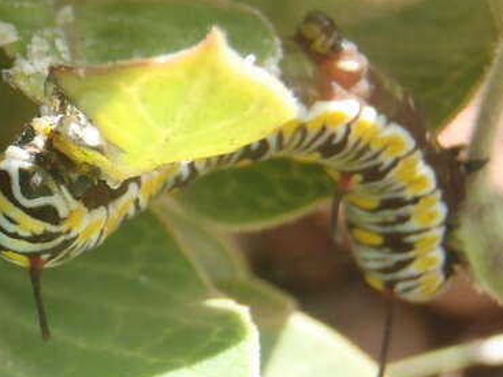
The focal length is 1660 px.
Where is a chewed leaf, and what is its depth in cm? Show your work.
Position in the image: (178, 105)
Edge pixels: (85, 114), (290, 94)
Apparent size = √((290 - 85)² + (114 - 94)²) = 206 px
True size ≈ 1.1 cm
Depth = focal length · true size / apparent size = 1660 · 1.1 / 206 = 8.9 cm
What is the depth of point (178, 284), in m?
0.129
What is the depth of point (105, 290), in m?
0.127
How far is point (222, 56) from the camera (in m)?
0.091
